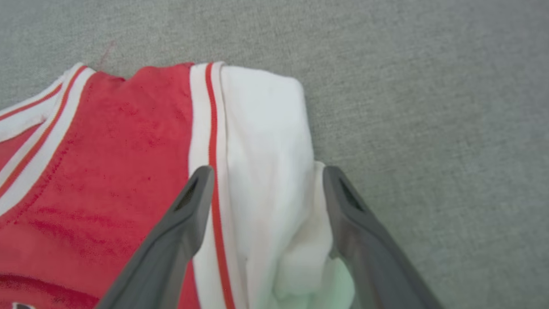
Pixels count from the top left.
Point (x=501, y=69) vs point (x=332, y=177): how much deeper into the scene is the first?
0.033 m.
For my depth test, please say which of point (x=422, y=257) and point (x=81, y=67) is the farther object.
Point (x=81, y=67).
What's the depth of point (x=126, y=77) in this frame?
0.152 m.
Report the depth value at point (x=548, y=183).
0.114 m.
Find the depth of point (x=277, y=121).
0.125 m.
